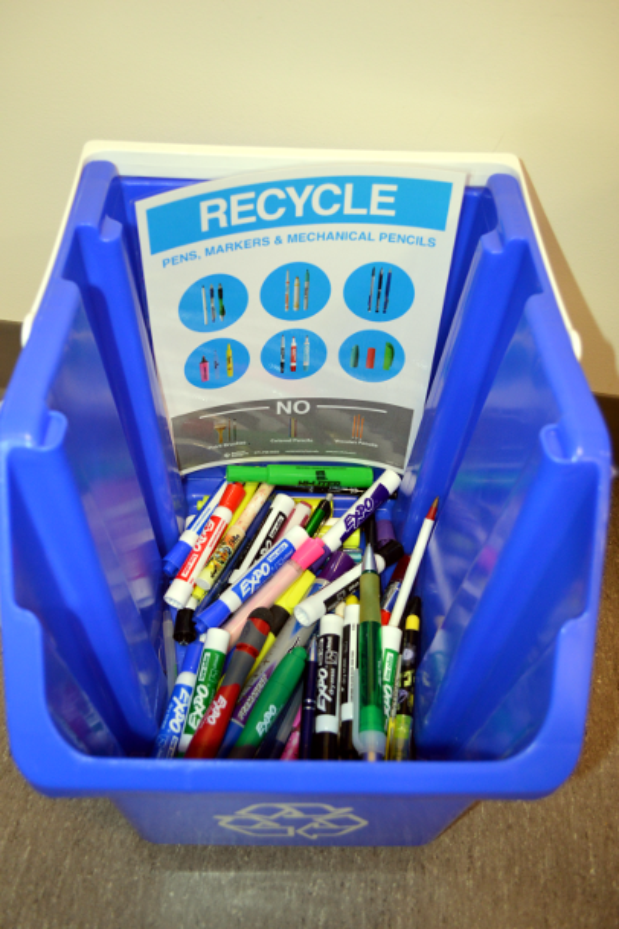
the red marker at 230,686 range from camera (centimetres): 51.6
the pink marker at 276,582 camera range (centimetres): 57.4
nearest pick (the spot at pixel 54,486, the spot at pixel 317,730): spot at pixel 54,486
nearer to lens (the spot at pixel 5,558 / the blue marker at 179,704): spot at pixel 5,558
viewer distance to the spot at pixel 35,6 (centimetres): 49.8
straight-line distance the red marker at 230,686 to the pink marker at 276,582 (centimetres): 8.2
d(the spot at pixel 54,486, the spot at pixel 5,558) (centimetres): 3.7
